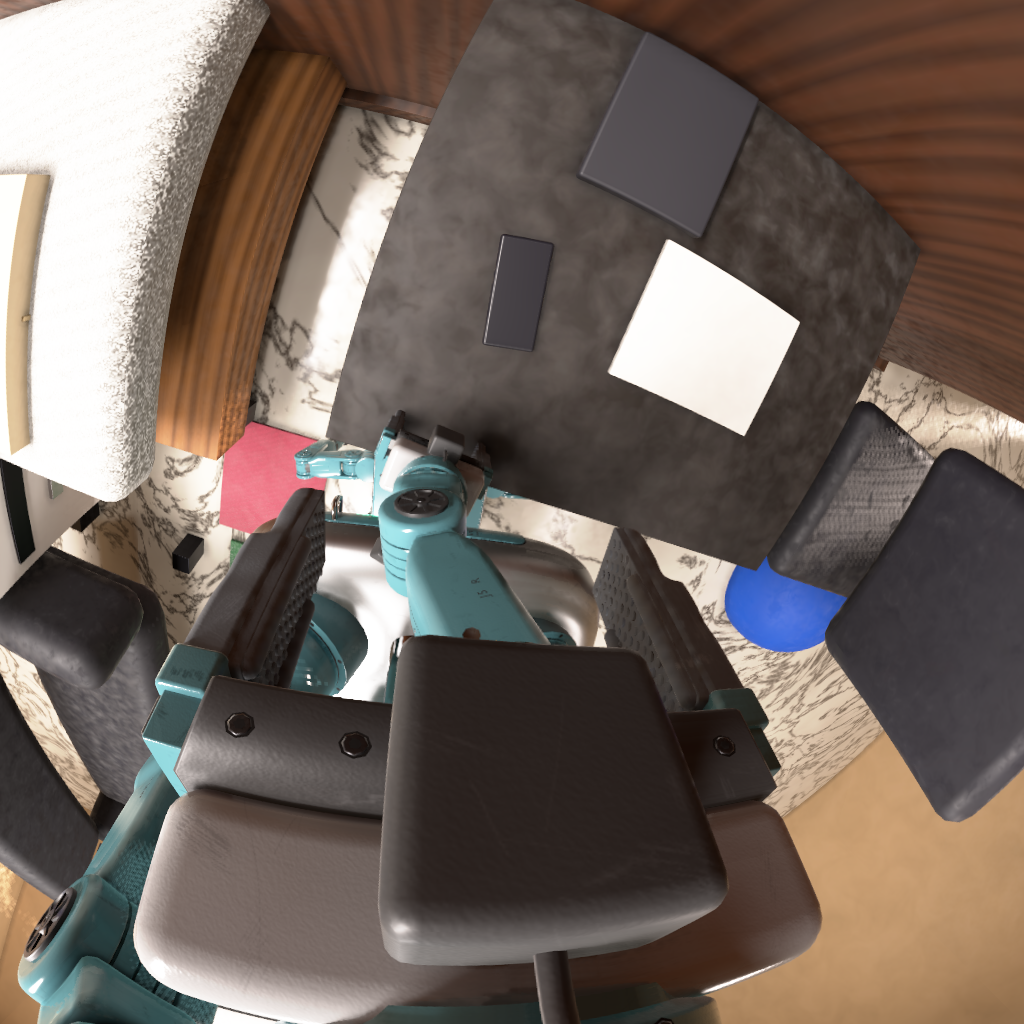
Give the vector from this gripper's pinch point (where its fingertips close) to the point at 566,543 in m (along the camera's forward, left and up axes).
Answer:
(1.430, -0.197, -0.095)

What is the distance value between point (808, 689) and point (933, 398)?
1.74 metres

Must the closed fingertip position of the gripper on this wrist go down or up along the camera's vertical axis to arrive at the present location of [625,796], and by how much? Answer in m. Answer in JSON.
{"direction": "down", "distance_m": 0.016}

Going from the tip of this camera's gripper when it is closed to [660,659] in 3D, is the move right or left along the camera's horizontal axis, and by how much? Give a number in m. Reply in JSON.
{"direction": "right", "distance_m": 0.051}

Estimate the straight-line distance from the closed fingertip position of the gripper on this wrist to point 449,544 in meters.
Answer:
0.16

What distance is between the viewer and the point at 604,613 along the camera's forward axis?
15.5cm

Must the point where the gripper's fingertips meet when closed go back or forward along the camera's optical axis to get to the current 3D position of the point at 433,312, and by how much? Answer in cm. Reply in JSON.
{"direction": "forward", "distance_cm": 34.0}

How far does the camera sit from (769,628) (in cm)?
160.4

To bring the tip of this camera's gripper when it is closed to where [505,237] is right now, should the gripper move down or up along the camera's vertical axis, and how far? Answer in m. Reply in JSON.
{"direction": "up", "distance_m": 0.307}

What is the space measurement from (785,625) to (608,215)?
1.62m

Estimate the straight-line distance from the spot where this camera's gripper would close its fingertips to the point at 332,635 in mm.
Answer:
412

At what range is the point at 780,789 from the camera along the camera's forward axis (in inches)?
119.61

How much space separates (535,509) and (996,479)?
1.25 m

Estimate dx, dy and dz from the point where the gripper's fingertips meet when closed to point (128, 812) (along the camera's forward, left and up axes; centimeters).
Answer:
(5.3, 25.6, -20.1)

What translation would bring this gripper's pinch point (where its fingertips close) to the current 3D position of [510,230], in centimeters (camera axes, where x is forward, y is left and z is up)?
(30.2, -1.3, 31.8)

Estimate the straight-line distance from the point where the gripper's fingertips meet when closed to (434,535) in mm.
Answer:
170

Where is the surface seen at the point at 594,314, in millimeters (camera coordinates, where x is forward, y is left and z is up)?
(514, -95, 228)

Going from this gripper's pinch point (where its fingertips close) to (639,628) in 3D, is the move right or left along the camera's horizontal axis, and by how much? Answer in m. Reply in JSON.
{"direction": "right", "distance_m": 0.051}

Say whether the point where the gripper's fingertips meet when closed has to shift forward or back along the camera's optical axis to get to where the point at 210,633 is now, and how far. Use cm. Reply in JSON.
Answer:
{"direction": "back", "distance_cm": 7.6}

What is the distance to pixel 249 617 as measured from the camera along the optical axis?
0.09 meters
